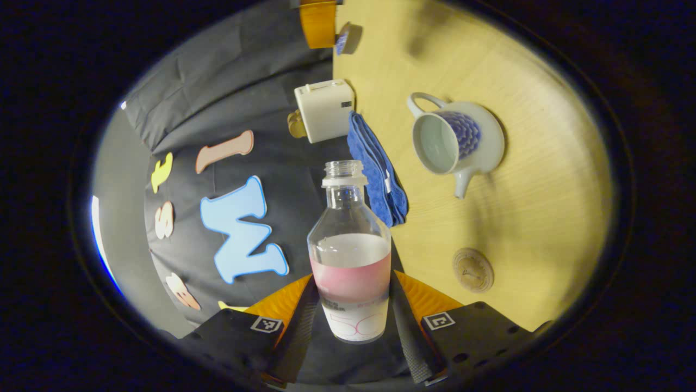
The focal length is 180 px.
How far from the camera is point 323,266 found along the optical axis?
10.1cm

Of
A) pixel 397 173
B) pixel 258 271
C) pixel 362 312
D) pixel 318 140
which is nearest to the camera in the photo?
pixel 362 312

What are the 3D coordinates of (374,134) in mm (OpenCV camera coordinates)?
(72, -198, 434)

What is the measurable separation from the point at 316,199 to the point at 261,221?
20.1 centimetres

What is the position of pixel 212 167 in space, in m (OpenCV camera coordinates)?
(-0.570, -0.153, 0.559)

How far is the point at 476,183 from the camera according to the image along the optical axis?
6.86 inches

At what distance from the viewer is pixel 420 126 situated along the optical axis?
0.452 ft

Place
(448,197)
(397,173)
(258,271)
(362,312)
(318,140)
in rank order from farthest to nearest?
(318,140), (258,271), (397,173), (448,197), (362,312)

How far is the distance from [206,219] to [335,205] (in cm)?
67.1

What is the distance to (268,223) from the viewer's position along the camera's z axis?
0.509 metres

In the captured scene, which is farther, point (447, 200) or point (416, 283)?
point (447, 200)

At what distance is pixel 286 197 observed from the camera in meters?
0.530

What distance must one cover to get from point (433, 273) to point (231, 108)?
997 mm

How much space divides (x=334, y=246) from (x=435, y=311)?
7.4 cm

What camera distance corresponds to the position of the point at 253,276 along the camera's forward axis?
46.3 cm

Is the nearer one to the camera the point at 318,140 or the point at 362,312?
the point at 362,312

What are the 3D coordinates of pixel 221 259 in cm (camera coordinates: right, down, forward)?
(-45.7, 24.6, 47.0)

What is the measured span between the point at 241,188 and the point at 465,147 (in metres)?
0.628

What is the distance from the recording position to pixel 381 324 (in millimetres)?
118

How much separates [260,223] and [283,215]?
0.272ft

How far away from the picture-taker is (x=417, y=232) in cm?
38.8

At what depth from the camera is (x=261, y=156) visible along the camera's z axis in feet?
1.856

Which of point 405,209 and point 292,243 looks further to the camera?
point 292,243
